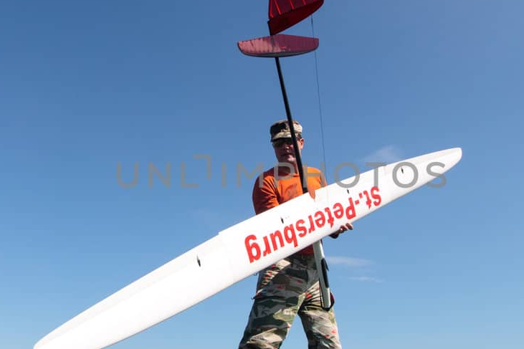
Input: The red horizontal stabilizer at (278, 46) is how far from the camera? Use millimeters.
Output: 3884 millimeters
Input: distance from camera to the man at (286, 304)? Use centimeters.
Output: 343.5 centimeters
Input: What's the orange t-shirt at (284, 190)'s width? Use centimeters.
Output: 45.7 centimeters
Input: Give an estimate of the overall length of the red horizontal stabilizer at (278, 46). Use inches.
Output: 19.5 inches
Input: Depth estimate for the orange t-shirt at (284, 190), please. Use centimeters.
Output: 381.5 centimeters
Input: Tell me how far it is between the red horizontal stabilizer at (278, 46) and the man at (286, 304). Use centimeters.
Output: 158.1 centimeters
